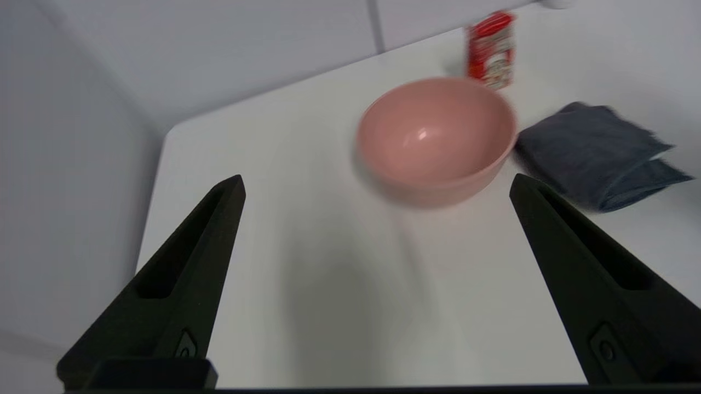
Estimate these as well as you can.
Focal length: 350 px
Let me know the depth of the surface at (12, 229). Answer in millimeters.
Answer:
That's 314 millimeters.
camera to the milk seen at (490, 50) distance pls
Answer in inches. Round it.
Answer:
Around 16 inches.
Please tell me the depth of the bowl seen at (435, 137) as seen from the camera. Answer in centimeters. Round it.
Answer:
Around 40 centimeters.
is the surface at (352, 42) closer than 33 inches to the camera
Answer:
Yes.
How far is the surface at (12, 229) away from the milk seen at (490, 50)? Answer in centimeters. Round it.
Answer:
approx 51 centimeters
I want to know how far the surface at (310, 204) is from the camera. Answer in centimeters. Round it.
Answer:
About 41 centimeters.
